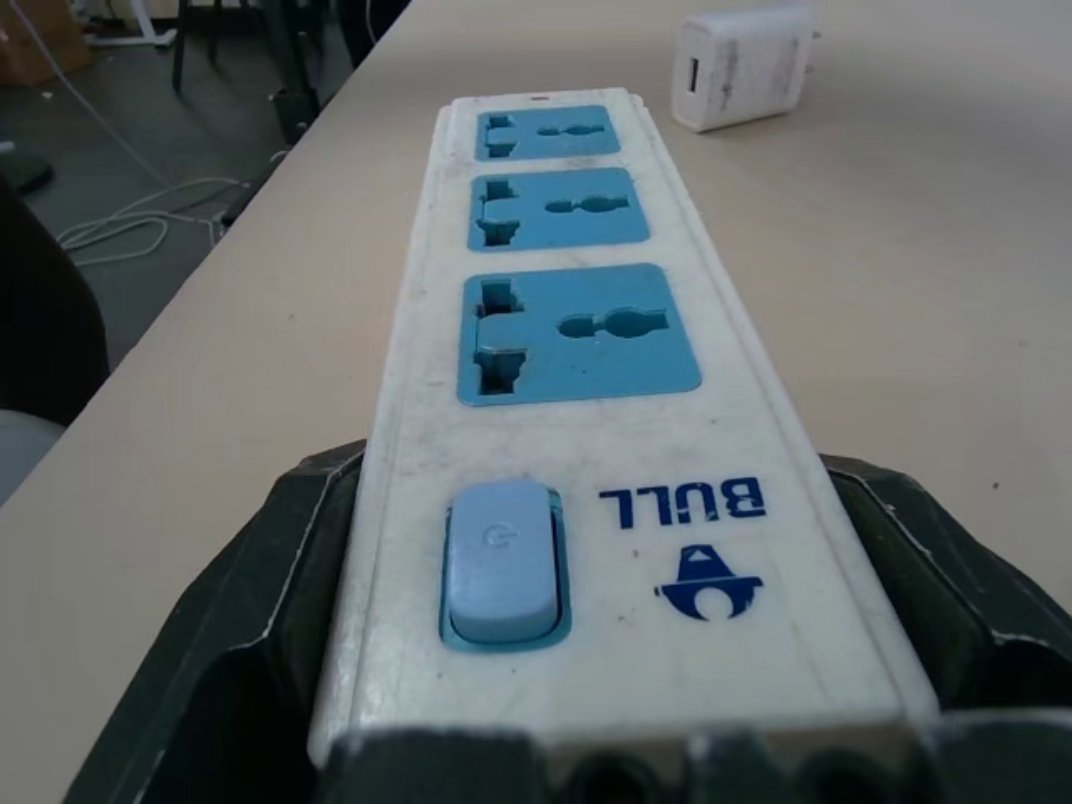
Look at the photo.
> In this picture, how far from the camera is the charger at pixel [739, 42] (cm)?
Roughly 24.7 cm.
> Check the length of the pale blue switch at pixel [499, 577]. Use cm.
Roughly 1.7 cm.
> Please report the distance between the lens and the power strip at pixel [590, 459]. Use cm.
Roughly 7.6 cm.
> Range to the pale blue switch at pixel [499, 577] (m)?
Roughly 0.063 m.
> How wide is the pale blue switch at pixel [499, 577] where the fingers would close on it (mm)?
Roughly 10 mm.
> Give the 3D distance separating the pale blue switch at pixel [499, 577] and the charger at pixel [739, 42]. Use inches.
Roughly 9.9 in.
